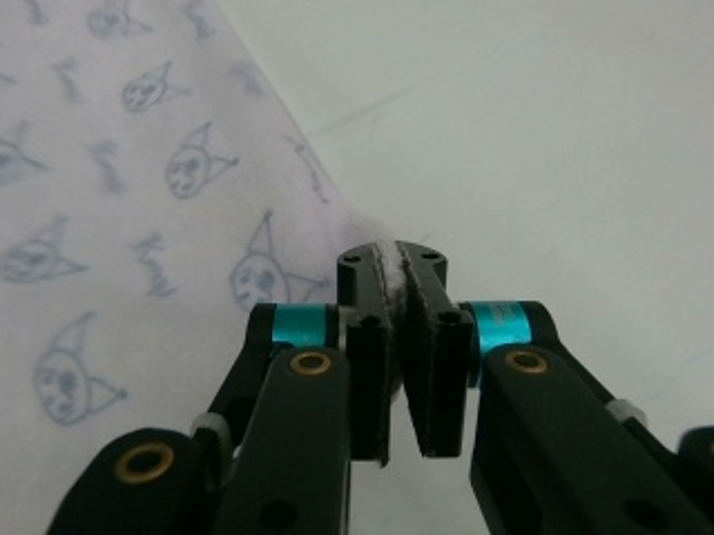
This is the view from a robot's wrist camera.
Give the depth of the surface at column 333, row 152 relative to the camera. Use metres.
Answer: 0.175 metres
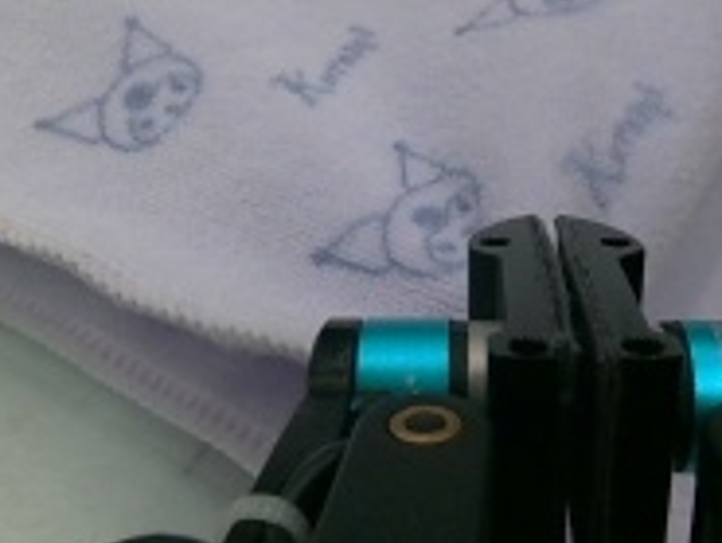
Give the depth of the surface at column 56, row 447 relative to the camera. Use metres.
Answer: 0.151 metres
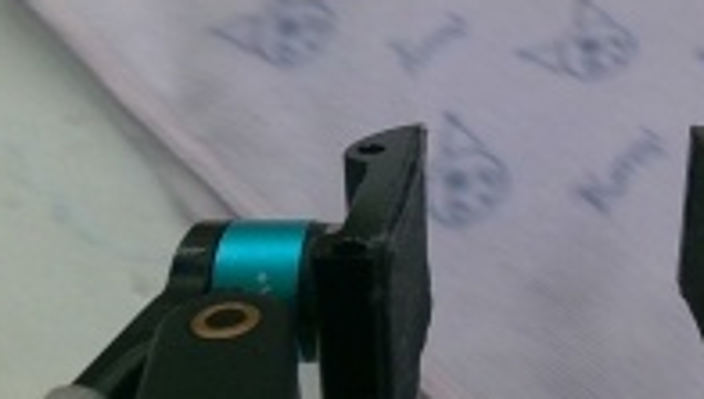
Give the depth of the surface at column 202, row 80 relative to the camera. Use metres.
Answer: 0.215 metres
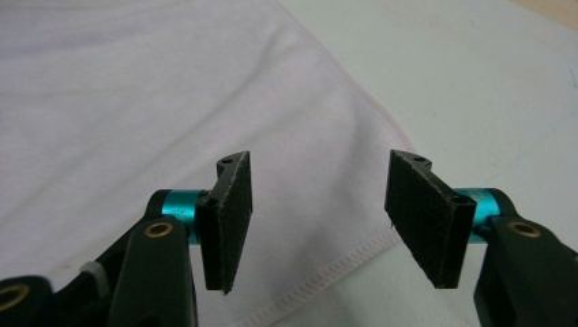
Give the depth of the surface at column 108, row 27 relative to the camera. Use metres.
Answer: 0.227 metres
